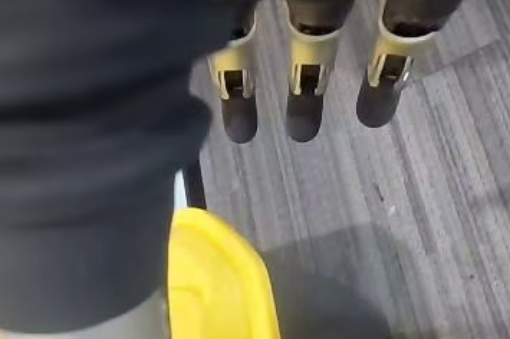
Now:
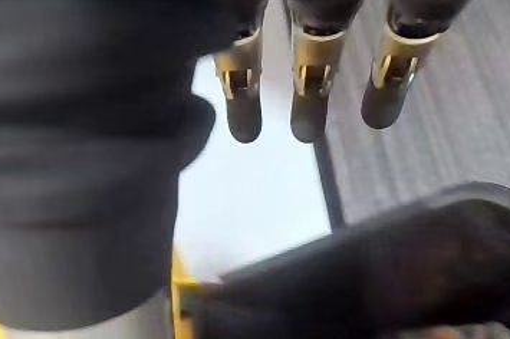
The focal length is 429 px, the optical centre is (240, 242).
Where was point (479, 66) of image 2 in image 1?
hidden
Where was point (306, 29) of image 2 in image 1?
on the gripper
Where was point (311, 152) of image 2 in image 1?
hidden
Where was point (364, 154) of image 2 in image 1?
[221, 151]
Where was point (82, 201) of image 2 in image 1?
on the gripper
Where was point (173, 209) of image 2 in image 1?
on the gripper
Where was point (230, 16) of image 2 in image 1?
on the gripper
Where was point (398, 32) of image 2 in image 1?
on the gripper
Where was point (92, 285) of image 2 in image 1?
on the gripper
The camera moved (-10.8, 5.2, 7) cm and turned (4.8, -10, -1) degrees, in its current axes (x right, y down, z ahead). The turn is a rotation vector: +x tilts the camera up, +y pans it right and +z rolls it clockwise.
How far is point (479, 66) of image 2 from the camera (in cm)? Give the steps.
In image 1: hidden, so can't triangulate
Estimated depth ≈ 64.7 cm
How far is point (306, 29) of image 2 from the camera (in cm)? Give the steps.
In image 1: it moves with the camera, so can't triangulate
Estimated depth ≈ 11.0 cm
